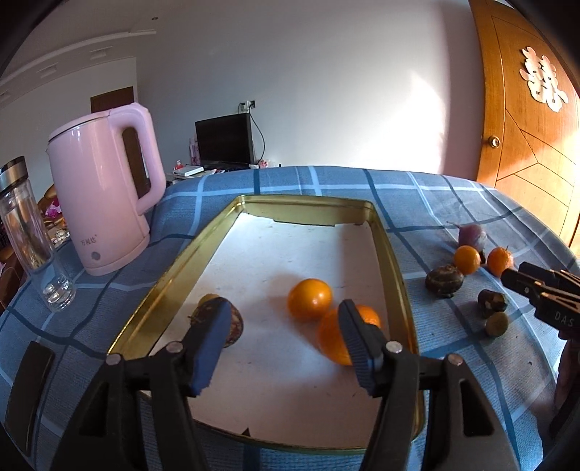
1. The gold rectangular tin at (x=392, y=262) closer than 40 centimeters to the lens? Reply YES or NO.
YES
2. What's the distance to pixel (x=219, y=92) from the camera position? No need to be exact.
Its depth is about 168 centimeters.
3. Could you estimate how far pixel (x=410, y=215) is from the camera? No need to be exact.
34 centimeters, roughly.
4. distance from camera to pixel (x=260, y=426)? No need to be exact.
11 centimeters or so.
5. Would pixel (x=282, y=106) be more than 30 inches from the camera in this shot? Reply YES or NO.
YES
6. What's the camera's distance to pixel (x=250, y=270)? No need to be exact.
Maybe 24 centimeters.
